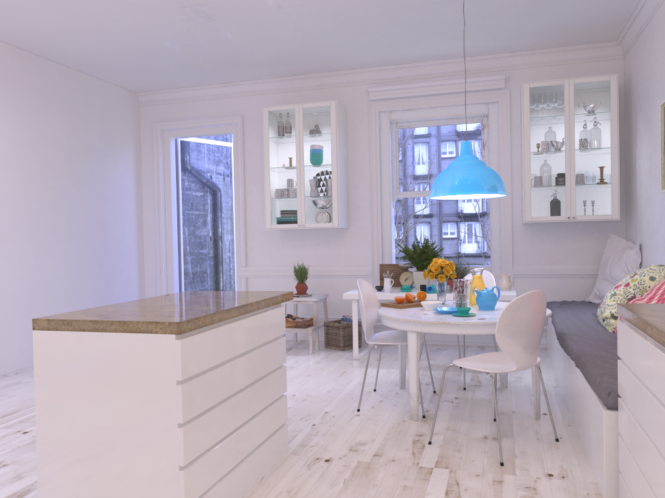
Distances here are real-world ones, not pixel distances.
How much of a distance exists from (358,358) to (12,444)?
289cm

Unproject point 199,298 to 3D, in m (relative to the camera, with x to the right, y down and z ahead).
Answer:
(-0.67, 0.25, 2.89)

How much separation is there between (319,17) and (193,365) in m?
3.46

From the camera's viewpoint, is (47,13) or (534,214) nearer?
(47,13)

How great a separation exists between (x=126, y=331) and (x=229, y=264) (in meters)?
5.64

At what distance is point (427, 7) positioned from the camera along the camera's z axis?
14.9ft

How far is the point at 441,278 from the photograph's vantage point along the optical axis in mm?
4043

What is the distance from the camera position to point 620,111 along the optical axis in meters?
5.50

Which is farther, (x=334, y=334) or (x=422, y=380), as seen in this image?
(x=334, y=334)

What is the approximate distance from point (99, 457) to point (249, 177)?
4.72m

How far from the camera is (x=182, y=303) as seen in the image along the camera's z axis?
8.85ft

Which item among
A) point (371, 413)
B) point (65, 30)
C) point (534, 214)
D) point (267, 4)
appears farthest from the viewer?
point (534, 214)

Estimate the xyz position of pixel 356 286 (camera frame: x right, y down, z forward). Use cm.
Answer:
(26, 41, 628)

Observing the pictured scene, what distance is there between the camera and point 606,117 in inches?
204

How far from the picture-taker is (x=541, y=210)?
535 centimetres

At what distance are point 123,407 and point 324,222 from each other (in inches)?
156

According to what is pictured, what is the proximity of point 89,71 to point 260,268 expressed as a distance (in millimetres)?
2757

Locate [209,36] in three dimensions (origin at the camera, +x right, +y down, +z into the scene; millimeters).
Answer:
(-1083, -1872, 5070)

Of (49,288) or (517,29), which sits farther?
(49,288)

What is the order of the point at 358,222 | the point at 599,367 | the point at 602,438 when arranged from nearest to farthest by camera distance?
the point at 602,438
the point at 599,367
the point at 358,222

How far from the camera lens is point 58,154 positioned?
224 inches

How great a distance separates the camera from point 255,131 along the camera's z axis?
6573 mm

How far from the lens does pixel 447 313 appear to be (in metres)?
3.68
